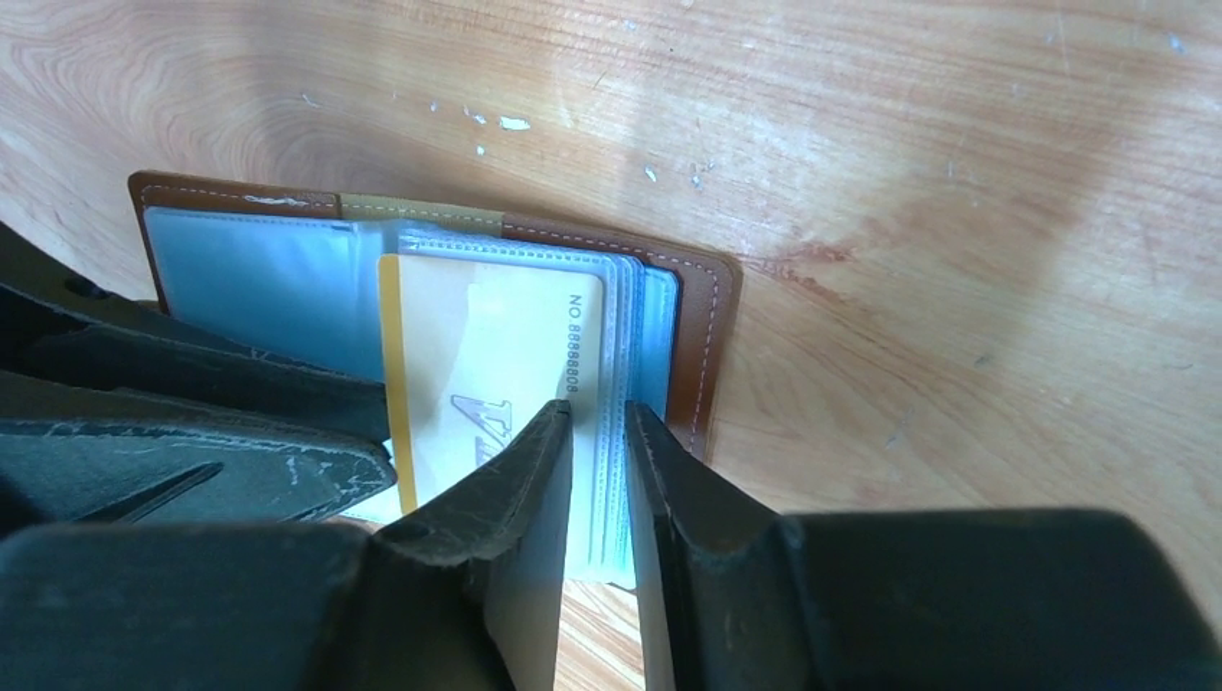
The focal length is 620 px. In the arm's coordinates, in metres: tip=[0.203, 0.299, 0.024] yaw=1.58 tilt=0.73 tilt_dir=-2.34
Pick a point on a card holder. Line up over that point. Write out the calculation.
Card holder: pixel (706, 269)
Going straight down, the gripper lands at: (585, 412)
Error right in the image ≈ 0.025 m
Error up in the image ≈ 0.037 m
Image right, in the arm's axes = (cos(yaw), sin(yaw)) = (cos(1.58), sin(1.58)) = (-0.009, 1.000)
Image up, in the arm's axes = (-sin(yaw), cos(yaw)) = (-1.000, -0.009)
Move = error right * image right + error up * image up = 0.025 * (-0.009, 1.000) + 0.037 * (-1.000, -0.009) = (-0.037, 0.025) m
Goal = tip + move = (0.203, 0.299) + (-0.037, 0.025) = (0.166, 0.324) m
Distance to move = sqrt((-0.037)^2 + 0.025^2) = 0.045 m
Lined up already (within 0.02 m)? 0.045 >= 0.02, so no
